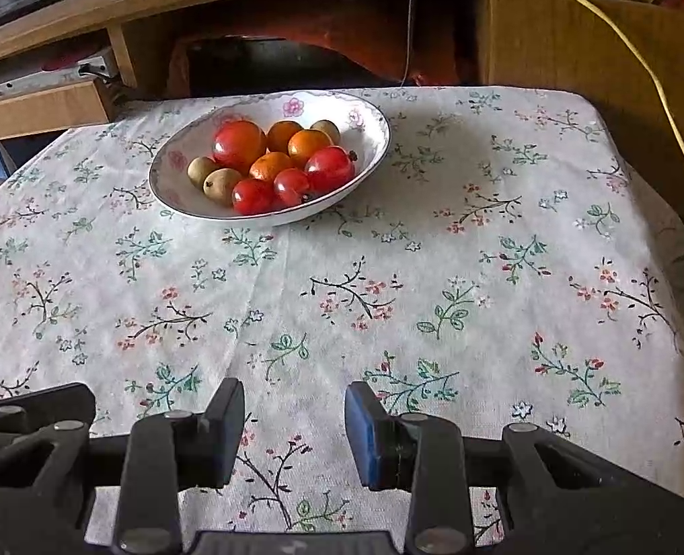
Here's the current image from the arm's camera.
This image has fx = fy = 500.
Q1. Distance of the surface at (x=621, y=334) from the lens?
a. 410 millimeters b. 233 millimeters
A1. b

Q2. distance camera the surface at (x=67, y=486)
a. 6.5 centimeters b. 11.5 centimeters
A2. a

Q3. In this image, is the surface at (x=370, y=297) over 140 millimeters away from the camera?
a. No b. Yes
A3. b

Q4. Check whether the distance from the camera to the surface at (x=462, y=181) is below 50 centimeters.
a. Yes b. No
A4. a

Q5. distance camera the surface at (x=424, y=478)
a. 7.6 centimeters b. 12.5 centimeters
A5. a

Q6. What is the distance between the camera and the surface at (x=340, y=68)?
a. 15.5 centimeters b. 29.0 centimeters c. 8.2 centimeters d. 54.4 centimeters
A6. d

